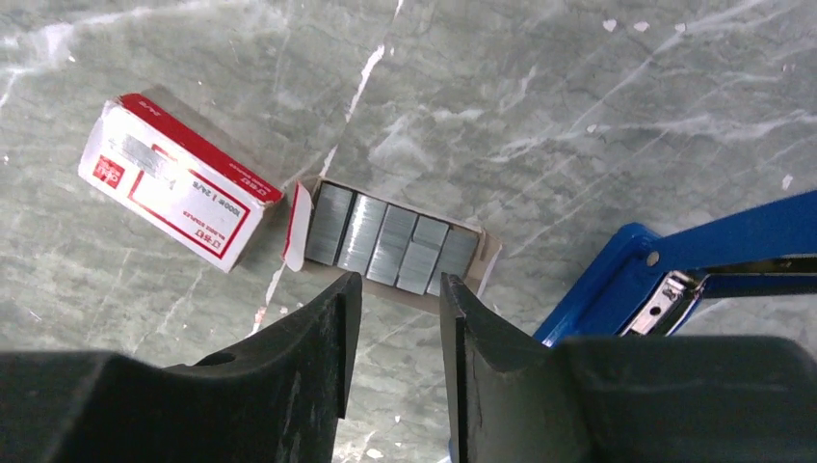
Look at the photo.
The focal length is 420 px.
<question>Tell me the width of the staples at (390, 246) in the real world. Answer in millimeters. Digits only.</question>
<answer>13</answer>
